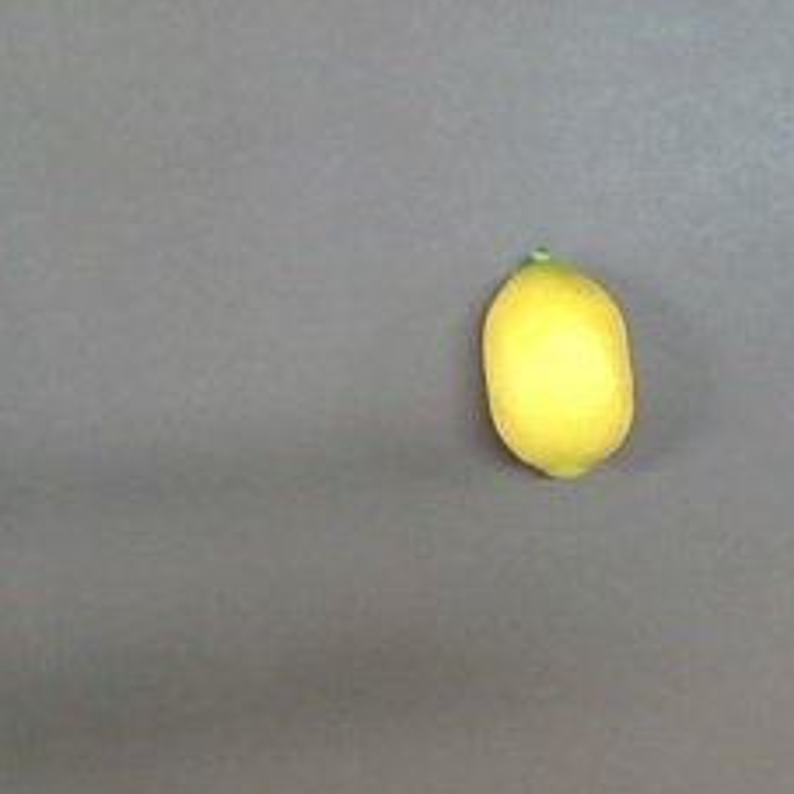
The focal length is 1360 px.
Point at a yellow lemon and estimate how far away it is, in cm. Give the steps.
Pixel: (561, 372)
Edge pixels: (557, 260), (557, 477)
Size in the image = 477 - 260 = 217 px
Physical size: about 8.7 cm
Depth = focal length * physical size / size in the image = 1360 * 8.7 / 217 = 54.5 cm
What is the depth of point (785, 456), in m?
0.592
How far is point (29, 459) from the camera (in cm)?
59.7
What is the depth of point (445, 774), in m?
0.622
